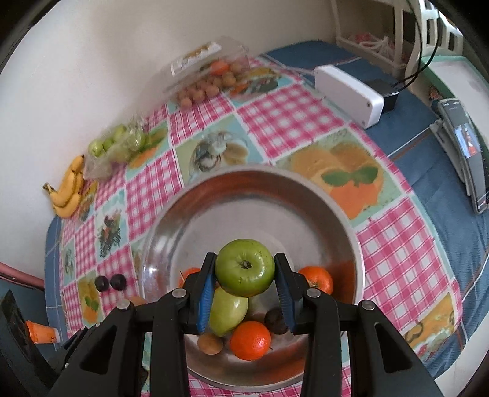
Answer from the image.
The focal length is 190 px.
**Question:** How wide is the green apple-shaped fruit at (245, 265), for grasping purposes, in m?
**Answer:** Around 0.034 meters

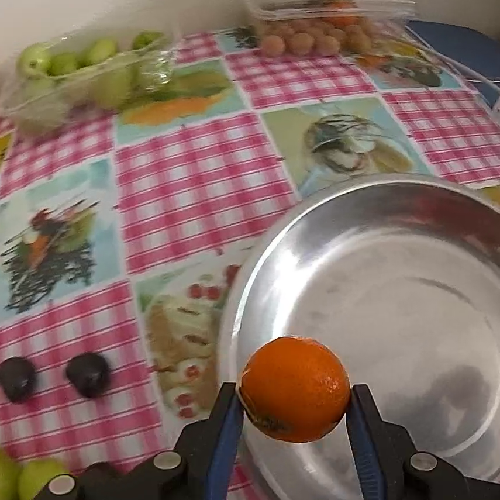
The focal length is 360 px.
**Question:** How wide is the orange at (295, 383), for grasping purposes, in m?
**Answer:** Around 0.033 meters

